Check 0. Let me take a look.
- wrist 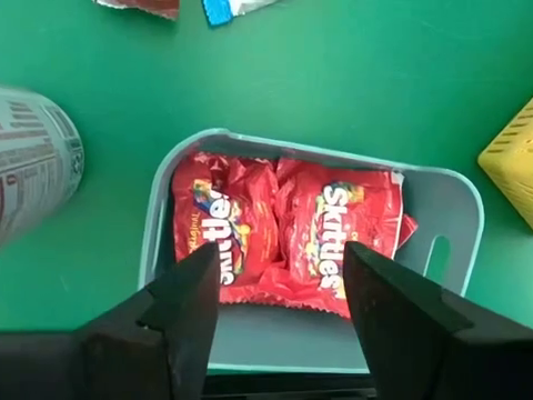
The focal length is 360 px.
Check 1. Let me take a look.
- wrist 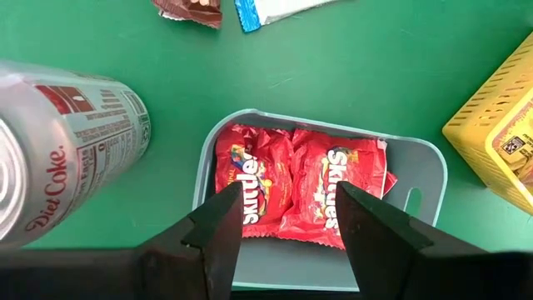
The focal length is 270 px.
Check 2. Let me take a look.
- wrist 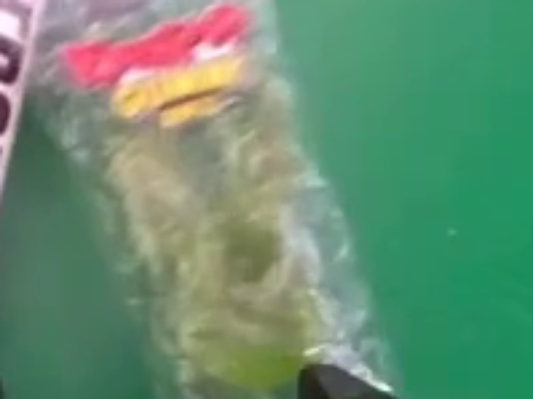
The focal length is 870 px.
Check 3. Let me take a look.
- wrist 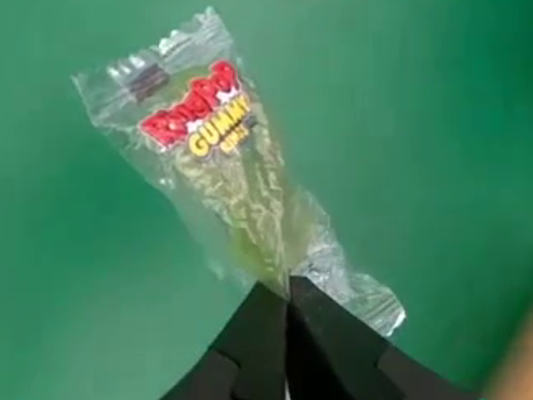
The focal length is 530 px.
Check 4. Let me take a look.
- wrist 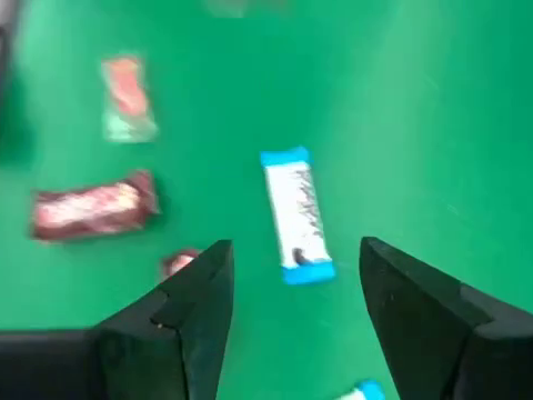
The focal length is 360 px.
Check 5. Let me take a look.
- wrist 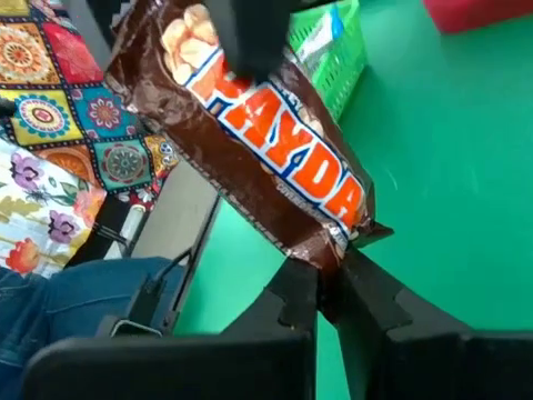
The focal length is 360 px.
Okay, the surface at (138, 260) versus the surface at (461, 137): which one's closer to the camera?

the surface at (461, 137)

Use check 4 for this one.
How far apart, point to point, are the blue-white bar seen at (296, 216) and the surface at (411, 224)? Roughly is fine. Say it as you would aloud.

eight centimetres

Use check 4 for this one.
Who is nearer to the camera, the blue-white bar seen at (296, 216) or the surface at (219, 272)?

the surface at (219, 272)

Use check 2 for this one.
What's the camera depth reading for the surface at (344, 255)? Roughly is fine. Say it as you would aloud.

thirteen centimetres

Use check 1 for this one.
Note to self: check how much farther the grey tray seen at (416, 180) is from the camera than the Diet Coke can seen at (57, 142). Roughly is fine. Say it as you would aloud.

eleven centimetres

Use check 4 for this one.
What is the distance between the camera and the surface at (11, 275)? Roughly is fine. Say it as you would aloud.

twenty-seven centimetres

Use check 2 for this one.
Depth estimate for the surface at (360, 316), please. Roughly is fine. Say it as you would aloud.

thirteen centimetres

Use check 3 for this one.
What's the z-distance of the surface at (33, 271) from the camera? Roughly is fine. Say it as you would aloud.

sixteen centimetres

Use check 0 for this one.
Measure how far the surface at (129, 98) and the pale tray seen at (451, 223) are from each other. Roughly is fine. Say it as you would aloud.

eighteen centimetres

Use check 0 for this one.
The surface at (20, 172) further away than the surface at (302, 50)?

nope

